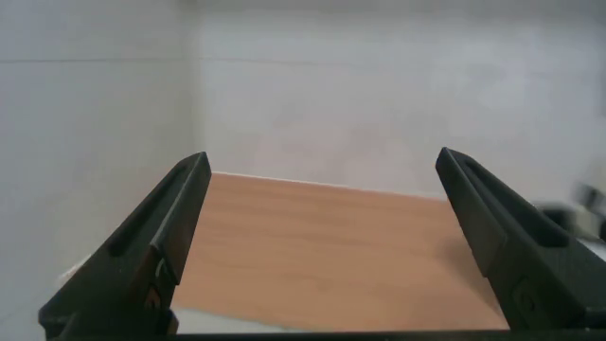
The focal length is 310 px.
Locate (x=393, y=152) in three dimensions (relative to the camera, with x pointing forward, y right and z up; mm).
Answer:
(970, 291, 71)

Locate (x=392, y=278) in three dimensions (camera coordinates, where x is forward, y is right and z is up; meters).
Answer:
(0.642, 0.191, -0.215)

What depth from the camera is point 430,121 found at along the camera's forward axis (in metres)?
0.916

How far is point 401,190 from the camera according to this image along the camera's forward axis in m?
1.009

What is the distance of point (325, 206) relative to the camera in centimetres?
93.5

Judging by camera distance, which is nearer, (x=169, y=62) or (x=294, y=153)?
(x=169, y=62)

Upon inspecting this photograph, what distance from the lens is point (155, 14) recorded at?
745 millimetres

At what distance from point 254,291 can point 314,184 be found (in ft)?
1.735

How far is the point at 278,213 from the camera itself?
0.874 m

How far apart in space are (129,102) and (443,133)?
84.6cm

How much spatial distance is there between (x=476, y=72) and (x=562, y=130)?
0.295 metres

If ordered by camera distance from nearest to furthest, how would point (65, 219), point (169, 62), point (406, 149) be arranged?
point (65, 219)
point (169, 62)
point (406, 149)

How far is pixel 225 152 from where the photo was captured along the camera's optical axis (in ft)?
3.555

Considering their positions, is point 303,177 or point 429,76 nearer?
point 429,76

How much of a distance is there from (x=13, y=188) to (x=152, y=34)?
0.451m

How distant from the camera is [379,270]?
26.09 inches

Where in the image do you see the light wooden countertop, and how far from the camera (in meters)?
(322, 247), 0.730 meters

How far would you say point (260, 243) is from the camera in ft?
2.391
